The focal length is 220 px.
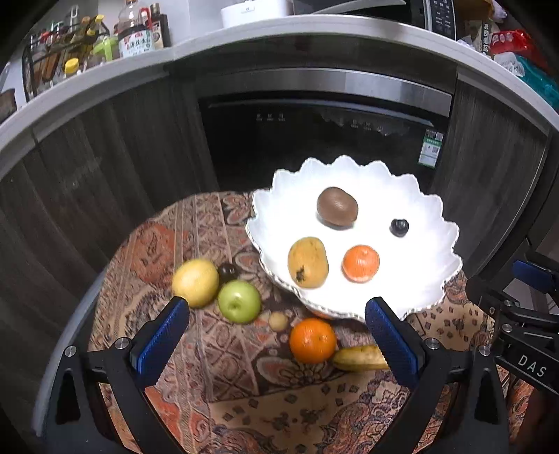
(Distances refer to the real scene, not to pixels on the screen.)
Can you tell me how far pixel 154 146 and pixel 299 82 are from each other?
36.6 cm

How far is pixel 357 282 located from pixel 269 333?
0.12 m

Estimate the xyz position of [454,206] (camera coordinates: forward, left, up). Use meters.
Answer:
(0.397, -0.444, 0.077)

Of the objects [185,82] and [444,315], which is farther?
[185,82]

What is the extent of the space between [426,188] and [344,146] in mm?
222

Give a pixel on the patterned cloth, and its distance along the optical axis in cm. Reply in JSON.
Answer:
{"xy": [244, 384], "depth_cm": 18.4}

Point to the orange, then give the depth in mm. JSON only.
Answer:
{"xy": [312, 340], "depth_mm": 182}

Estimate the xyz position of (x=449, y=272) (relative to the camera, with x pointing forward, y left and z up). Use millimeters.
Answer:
(185, -197, -41)

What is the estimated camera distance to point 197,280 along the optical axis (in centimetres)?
22.8

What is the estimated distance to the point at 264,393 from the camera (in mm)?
177

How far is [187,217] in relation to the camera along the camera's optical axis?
376 mm

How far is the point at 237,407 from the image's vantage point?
0.17 m

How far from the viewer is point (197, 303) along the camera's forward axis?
0.755ft

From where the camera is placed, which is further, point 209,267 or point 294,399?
point 209,267

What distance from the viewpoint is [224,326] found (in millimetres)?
232

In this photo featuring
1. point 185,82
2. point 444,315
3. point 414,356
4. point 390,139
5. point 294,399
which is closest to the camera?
point 414,356

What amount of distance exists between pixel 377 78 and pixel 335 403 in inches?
19.66

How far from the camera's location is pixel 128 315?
239 millimetres

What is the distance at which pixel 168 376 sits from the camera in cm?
18.6
